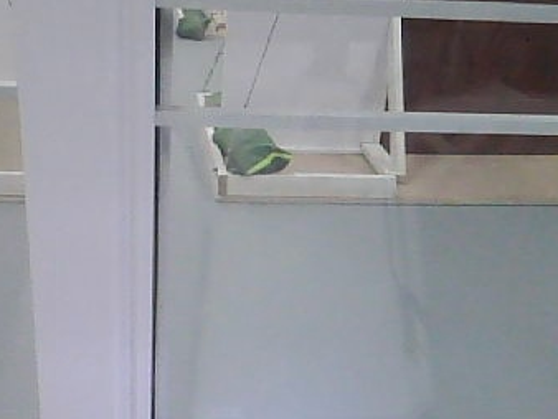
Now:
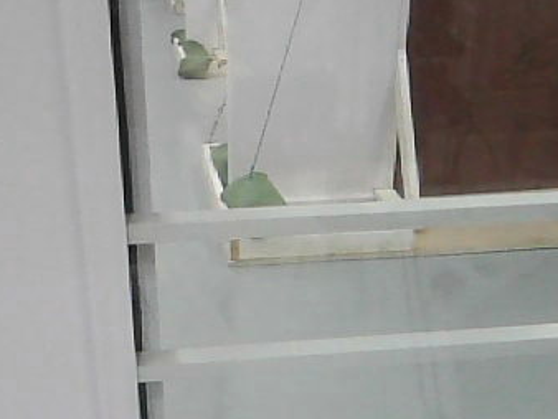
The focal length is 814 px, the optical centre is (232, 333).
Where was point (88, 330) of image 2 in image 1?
out of view
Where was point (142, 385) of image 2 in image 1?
[157, 7]
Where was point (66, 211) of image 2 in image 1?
out of view
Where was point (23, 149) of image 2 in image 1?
out of view
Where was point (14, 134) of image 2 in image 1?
out of view
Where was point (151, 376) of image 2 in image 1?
out of view
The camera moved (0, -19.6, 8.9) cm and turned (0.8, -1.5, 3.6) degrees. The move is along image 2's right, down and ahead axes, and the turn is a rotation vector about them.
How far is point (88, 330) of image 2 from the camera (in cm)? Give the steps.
In image 1: out of view, so can't triangulate
Depth by eye: about 33.9 cm
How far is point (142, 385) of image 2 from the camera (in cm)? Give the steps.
In image 1: (157, 7)
Lens distortion: small
Without the rotation = (157, 7) rotated by (-0.8, 1.5, -3.6) degrees = (159, 25)
Shift in y = 25 - 385 = -360 px
Pixels from centre = 25 - 333 = -308 px
Depth = (focal length * move down - pixels from centre * move ahead) / shift = (814 * (-19.6) - (-308) * 8.9) / (-360) = (-15954.4 - (-2741.2)) / (-360) = -13213.2 / (-360) = 36.7 cm
